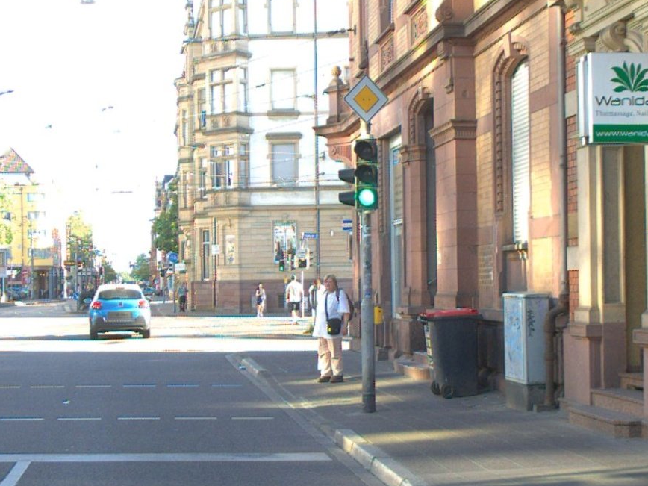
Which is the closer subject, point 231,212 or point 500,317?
point 500,317

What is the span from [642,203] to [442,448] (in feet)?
11.5

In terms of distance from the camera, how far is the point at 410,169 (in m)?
20.1

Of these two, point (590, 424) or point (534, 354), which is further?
point (534, 354)

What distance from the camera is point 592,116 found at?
1004cm

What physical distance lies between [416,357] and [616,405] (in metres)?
7.69

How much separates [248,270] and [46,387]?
46677 millimetres

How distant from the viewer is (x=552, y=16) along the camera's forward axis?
14.0 meters

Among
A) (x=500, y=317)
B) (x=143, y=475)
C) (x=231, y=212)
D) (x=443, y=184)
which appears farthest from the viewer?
(x=231, y=212)

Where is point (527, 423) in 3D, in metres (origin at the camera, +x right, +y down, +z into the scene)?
(2.09, 1.78, 12.46)

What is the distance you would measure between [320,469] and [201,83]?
6266 centimetres

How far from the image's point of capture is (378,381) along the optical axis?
719 inches

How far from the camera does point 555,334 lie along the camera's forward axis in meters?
13.5

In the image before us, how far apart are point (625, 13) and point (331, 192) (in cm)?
5327

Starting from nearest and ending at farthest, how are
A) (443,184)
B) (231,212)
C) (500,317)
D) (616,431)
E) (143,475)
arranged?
1. (143,475)
2. (616,431)
3. (500,317)
4. (443,184)
5. (231,212)

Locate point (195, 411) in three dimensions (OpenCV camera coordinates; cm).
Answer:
(-163, 204, 1517)

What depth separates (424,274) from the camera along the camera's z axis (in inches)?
776

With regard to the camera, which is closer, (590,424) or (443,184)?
(590,424)

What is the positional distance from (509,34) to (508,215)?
88.3 inches

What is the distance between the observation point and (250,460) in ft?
35.9

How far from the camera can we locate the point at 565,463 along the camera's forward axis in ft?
32.8

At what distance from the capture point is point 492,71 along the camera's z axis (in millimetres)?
16419

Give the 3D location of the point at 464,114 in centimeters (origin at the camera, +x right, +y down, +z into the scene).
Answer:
(196, -170, 1702)
